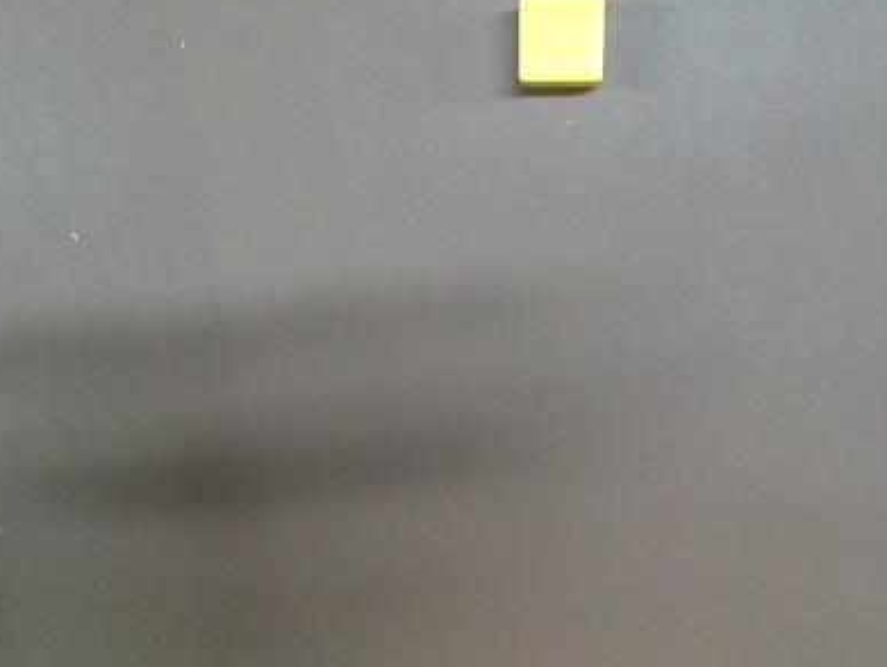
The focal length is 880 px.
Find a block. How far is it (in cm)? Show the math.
Pixel: (560, 23)
Opposite edges: (519, 40), (603, 40)
Apparent size = 603 - 519 = 84 px
True size ~ 5.0 cm
Depth = focal length * true size / apparent size = 880 * 5.0 / 84 = 52.4 cm
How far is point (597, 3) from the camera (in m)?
0.515
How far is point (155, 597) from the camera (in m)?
0.673
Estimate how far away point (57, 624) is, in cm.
68.3
